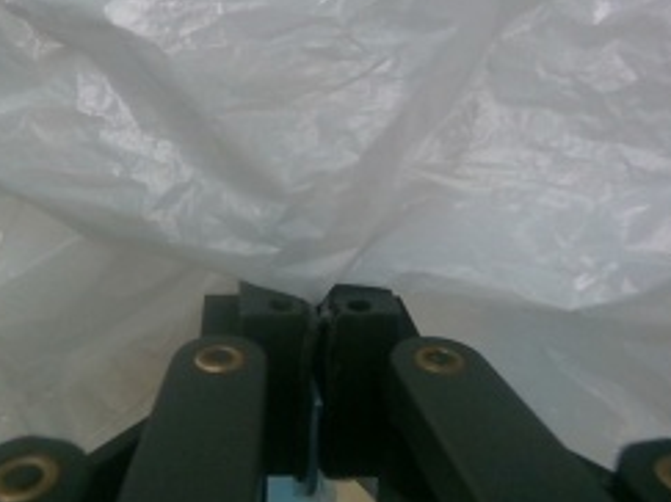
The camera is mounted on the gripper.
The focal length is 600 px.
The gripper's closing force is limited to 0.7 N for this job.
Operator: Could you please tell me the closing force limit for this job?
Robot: The closing force limit for this job is 0.7 N.
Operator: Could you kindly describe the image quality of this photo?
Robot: Soft, slightly blurry and low in resolution
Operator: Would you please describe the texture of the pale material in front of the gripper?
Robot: It is wrinkled and creased, with shiny highlights along its folds.
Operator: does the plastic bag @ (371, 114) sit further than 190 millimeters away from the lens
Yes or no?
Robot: no
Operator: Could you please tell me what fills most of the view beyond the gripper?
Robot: Translucent, whitish plastic sheeting
